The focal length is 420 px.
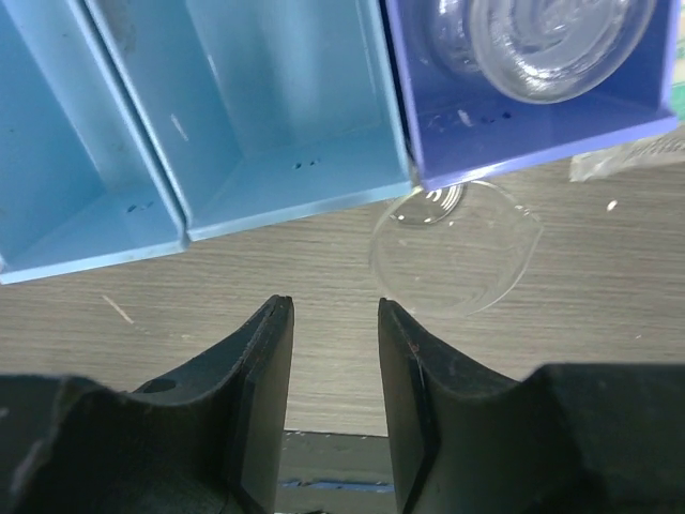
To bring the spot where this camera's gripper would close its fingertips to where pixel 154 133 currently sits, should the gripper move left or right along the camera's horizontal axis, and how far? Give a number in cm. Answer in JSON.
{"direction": "left", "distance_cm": 5.3}

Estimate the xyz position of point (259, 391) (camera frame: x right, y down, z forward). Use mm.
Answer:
(-18, 28, 90)

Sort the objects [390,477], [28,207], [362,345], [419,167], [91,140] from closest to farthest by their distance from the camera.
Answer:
[419,167] → [28,207] → [91,140] → [362,345] → [390,477]

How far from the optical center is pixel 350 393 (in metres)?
0.283

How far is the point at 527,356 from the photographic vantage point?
26.4 cm

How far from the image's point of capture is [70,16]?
0.170 m

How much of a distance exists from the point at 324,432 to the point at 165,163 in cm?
23.7

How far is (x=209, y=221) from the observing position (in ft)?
0.450

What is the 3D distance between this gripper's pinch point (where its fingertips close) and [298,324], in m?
0.109

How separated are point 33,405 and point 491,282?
231 mm

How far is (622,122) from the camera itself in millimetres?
122

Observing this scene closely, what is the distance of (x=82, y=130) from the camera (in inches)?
7.61

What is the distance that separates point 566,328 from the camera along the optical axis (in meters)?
0.252

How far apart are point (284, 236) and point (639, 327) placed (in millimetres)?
219

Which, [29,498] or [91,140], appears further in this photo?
[91,140]

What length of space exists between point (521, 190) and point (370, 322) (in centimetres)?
11.2

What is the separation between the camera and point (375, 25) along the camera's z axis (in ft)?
0.359

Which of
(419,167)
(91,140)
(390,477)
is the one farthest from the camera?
(390,477)

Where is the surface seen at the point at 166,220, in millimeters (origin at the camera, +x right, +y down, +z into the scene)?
(-65, -14, 155)

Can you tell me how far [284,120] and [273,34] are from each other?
3.5 cm

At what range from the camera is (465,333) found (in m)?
0.256

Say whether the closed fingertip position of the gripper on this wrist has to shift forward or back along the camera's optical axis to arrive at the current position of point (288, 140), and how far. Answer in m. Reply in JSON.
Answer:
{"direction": "forward", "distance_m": 0.045}

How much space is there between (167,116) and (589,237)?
0.686 feet

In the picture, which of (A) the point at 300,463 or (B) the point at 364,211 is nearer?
(B) the point at 364,211

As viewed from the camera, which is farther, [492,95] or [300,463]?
[300,463]

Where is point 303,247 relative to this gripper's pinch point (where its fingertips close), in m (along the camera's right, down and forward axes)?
(-0.018, -0.024, 0.078)

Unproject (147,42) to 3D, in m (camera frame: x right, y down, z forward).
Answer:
(-0.061, -0.067, 0.129)
